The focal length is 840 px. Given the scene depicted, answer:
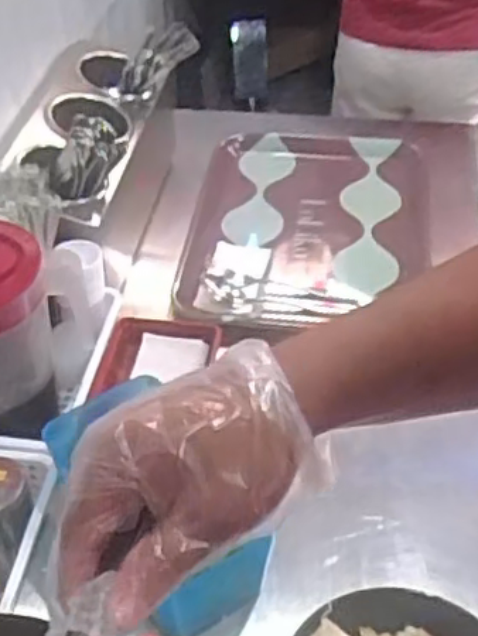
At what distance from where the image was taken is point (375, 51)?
1548 millimetres

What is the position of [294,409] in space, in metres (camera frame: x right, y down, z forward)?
(0.024, 0.040, 0.364)

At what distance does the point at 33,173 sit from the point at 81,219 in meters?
0.083

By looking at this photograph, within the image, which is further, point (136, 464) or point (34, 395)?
point (34, 395)

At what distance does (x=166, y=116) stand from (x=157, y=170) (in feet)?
0.402

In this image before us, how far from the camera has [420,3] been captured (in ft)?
4.784

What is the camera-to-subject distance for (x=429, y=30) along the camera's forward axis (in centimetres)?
147.2

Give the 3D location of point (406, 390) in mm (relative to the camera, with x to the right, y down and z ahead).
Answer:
(80, 35, 402)

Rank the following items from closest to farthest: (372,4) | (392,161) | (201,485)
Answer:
(201,485) → (392,161) → (372,4)

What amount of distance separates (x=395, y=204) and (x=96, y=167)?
44.1 cm

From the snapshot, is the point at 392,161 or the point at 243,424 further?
the point at 392,161

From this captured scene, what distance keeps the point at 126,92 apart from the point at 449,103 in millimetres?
680

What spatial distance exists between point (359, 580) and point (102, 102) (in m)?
0.822

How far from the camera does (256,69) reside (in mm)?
1978

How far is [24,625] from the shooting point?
439 millimetres

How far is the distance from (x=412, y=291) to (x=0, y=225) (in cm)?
50.4

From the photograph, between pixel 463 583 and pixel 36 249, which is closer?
pixel 36 249

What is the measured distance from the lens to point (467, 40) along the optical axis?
1.478 m

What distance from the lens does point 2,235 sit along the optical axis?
2.611 ft

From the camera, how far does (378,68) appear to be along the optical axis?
157.1 centimetres

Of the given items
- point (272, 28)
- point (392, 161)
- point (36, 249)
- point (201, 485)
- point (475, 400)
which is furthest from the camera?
point (272, 28)

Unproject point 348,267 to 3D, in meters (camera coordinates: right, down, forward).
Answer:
(0.139, -0.063, 1.082)

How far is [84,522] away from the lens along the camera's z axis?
13.41 inches
